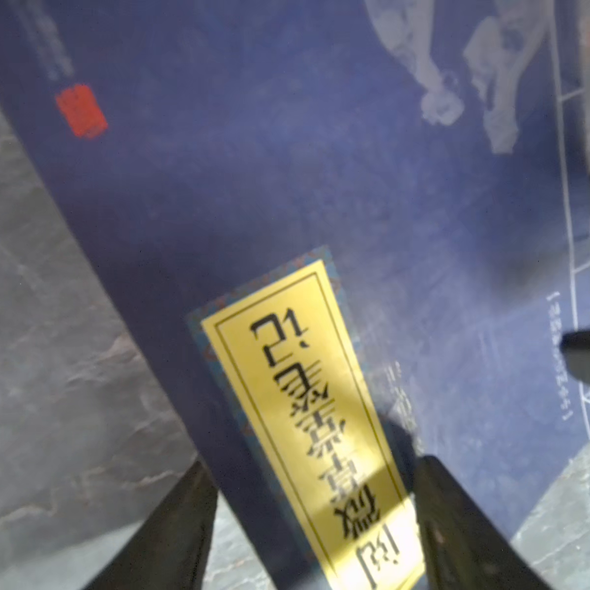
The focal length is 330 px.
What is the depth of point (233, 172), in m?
0.067
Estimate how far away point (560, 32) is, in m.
0.093
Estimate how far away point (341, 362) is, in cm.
8.5
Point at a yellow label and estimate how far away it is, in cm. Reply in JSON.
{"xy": [278, 337], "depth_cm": 7.7}
